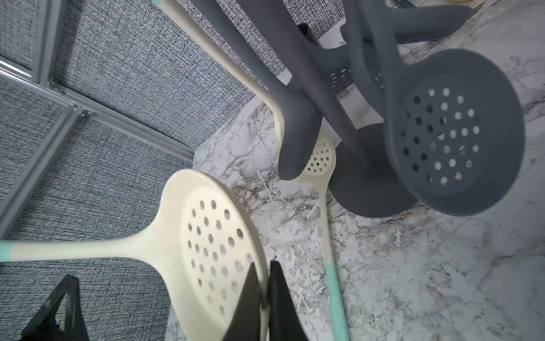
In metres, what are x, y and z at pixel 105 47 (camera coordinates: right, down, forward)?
(-0.438, -0.301, 0.519)

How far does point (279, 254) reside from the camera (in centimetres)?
36.1

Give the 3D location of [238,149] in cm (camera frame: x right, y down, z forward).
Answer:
(-8.5, -4.6, 59.9)

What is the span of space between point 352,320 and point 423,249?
0.122 metres

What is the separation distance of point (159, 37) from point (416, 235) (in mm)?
679

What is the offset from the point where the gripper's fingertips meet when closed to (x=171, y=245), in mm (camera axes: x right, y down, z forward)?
(-69, 4, 44)

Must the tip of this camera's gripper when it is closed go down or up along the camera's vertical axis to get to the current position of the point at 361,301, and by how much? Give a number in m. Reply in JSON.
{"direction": "down", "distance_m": 0.115}

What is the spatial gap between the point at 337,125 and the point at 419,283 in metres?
0.193

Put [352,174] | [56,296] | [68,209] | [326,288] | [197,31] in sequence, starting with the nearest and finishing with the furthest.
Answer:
[197,31] < [56,296] < [326,288] < [352,174] < [68,209]

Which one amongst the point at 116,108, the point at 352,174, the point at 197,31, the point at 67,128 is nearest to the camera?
the point at 197,31

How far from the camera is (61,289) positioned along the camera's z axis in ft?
0.662

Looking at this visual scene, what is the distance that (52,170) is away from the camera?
533 millimetres

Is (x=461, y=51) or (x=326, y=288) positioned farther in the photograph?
(x=326, y=288)

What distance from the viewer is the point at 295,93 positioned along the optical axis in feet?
0.553

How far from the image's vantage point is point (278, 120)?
181 millimetres

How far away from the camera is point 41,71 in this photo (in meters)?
0.519

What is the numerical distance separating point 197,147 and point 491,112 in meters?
0.866

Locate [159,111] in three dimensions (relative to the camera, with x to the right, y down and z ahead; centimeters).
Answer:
(-39.0, -18.5, 69.7)

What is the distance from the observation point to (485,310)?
0.591ft

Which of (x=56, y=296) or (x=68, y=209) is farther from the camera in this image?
(x=68, y=209)

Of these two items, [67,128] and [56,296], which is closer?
[56,296]

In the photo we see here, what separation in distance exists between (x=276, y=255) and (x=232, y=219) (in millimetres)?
292

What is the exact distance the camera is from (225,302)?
0.121 metres

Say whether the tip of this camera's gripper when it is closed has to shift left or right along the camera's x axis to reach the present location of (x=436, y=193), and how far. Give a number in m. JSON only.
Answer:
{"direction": "right", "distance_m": 0.122}

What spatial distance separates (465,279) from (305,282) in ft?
0.634

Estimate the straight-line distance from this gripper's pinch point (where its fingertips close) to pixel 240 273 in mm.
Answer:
24

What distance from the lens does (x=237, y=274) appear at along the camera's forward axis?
113 millimetres
